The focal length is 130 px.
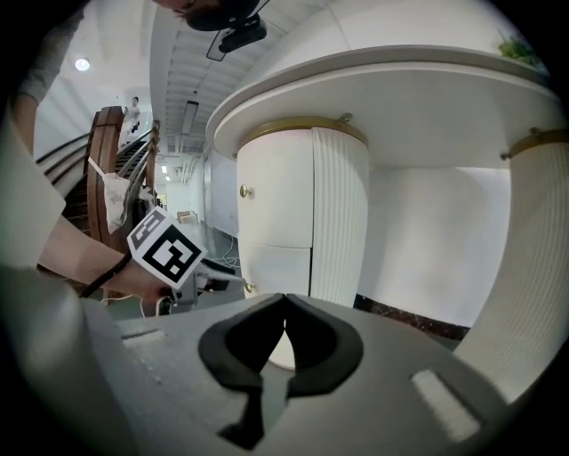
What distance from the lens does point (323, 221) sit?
248mm

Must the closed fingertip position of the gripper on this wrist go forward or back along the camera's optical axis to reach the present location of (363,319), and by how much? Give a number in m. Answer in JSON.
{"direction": "back", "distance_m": 0.044}

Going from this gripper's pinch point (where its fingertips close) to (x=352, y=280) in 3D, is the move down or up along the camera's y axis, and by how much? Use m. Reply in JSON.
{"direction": "down", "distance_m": 0.083}

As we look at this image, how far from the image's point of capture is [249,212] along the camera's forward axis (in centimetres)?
29.3

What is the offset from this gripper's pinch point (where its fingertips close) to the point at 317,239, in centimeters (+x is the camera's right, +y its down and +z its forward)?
(7.0, -3.4, 14.6)

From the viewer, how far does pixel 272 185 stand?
0.823ft

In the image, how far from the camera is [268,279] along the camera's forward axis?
0.290 meters

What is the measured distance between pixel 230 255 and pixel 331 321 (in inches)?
62.57

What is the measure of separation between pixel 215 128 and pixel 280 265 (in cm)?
34.9

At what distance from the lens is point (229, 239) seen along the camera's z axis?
212.7 centimetres

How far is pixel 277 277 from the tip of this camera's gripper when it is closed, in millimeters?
181

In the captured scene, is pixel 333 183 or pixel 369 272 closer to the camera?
pixel 333 183

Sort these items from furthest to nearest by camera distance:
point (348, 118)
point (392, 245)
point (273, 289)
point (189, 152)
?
point (189, 152) → point (392, 245) → point (273, 289) → point (348, 118)

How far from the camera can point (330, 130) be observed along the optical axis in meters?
0.216

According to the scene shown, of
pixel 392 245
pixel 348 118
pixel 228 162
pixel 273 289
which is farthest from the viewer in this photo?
pixel 228 162

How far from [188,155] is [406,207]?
17.813 feet

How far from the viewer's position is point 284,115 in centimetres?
20.8

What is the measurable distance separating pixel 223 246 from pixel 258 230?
5.767ft

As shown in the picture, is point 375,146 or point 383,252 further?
point 383,252

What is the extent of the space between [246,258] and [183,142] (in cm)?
474.8

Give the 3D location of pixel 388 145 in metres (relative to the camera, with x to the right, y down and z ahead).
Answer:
(0.287, -0.231, 0.280)

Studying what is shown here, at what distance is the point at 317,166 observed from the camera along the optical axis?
227 mm

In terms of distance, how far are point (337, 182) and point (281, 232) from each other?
145 mm

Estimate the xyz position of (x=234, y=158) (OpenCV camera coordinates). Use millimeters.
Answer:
(-178, -250, 424)

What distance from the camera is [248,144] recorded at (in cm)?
26.6

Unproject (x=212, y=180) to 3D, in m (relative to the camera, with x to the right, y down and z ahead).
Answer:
(-1.552, -1.059, 2.607)

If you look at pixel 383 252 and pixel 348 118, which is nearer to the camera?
pixel 348 118
